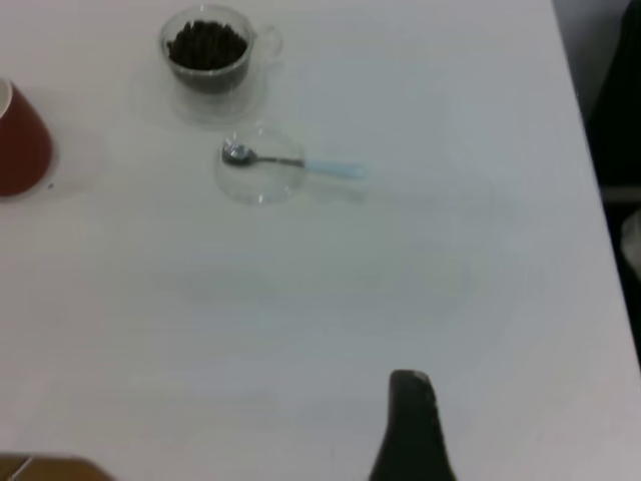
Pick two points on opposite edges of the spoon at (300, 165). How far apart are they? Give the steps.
Real size ≈ 13.7 cm
Edge pixels: (221, 151), (364, 178)
Apparent size = √((364 - 221)² + (178 - 151)²) = 146 px
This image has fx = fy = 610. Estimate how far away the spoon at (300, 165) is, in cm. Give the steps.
Distance from the camera = focal length × real size / apparent size = 610 × 13.7 / 146 = 57.2 cm
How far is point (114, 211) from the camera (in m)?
0.551
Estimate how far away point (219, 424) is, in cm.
47.1
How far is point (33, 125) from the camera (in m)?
0.529
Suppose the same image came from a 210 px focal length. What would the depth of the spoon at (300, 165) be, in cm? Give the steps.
Distance from the camera = focal length × real size / apparent size = 210 × 13.7 / 146 = 19.7 cm
